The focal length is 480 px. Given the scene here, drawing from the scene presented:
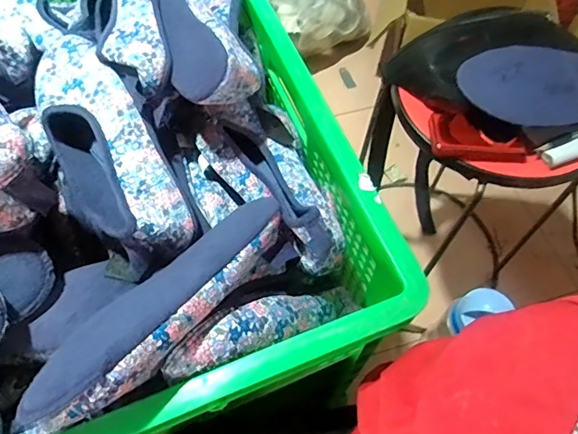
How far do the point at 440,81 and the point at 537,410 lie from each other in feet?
1.407

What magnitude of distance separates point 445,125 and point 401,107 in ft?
0.231

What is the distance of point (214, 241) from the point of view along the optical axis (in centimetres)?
44.5

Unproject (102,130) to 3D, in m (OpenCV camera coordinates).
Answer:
(-0.189, -0.088, 0.482)

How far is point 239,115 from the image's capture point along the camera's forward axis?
553 mm

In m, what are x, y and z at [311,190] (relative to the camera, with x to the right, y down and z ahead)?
(0.024, -0.028, 0.516)

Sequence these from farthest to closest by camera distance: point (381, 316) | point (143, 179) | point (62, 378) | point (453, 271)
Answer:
point (453, 271) > point (143, 179) > point (381, 316) > point (62, 378)

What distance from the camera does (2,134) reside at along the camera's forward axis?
0.398m

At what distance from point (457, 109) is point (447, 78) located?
0.040 meters

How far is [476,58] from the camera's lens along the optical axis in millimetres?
566

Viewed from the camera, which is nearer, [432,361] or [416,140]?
[432,361]

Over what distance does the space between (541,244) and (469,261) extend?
0.170 metres

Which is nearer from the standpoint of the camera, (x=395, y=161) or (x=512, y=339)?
(x=512, y=339)

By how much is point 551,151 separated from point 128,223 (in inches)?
19.29

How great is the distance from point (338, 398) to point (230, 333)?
42.1 centimetres

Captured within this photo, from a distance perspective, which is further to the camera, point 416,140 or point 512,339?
point 416,140

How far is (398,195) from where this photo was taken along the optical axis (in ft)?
3.645

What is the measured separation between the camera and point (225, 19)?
1.881 feet

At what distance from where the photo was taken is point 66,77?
1.624 ft

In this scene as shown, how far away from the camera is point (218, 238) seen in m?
0.447

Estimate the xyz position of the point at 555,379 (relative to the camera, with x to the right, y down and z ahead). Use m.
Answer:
(0.146, 0.089, 0.268)

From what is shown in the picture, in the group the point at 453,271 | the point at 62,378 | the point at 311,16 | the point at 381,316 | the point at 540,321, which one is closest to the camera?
the point at 540,321

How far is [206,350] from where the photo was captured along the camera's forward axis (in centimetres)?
39.9
